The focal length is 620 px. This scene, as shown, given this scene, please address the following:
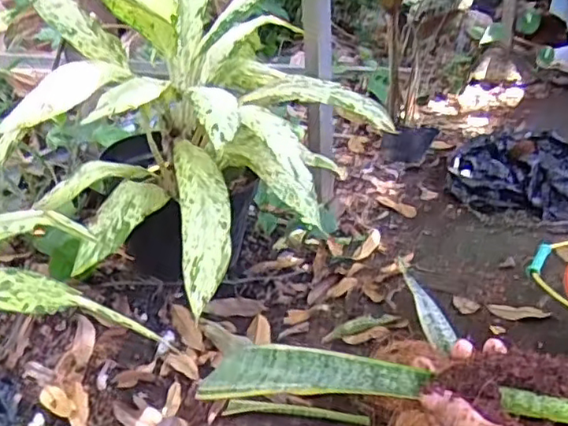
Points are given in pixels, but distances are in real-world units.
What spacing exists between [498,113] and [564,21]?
0.537m

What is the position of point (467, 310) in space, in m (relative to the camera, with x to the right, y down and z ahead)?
(0.331, 0.176, 1.118)

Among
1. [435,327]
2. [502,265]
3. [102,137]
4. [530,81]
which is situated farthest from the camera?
[530,81]

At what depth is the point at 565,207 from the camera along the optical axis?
1.331 meters

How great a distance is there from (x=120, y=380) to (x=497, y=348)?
818 mm

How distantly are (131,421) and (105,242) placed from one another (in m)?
0.287

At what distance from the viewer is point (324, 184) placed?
4.686 ft

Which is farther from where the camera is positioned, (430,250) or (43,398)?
(430,250)

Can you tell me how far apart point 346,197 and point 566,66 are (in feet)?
3.624

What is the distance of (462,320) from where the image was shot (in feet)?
3.599

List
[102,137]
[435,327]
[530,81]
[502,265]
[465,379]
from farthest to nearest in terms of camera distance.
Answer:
[530,81] → [102,137] → [502,265] → [435,327] → [465,379]

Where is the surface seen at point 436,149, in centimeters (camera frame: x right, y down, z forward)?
(41.2, -17.3, 167.6)

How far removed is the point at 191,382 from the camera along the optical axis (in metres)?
1.048

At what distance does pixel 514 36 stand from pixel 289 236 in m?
1.217

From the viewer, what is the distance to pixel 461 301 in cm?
113.5

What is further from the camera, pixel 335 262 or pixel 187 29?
pixel 335 262

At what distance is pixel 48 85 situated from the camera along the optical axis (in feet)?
2.686

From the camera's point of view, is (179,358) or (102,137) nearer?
(179,358)

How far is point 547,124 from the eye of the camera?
172.4 cm

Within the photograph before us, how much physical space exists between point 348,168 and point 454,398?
1351 millimetres

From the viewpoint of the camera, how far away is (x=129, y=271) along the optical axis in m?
1.200

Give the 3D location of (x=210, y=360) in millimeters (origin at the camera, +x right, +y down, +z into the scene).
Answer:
(-126, 253, 1077)

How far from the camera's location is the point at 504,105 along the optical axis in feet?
6.402
